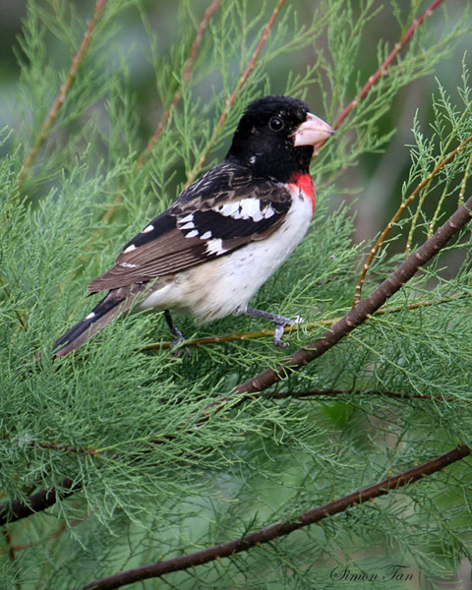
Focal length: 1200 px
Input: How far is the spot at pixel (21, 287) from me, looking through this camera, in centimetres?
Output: 53.3 cm
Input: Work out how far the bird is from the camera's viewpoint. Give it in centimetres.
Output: 65.7 cm
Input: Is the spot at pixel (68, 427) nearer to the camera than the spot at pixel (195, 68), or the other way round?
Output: The spot at pixel (68, 427)
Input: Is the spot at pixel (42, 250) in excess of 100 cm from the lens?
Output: No
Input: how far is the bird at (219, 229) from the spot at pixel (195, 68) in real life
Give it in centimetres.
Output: 9.8 cm
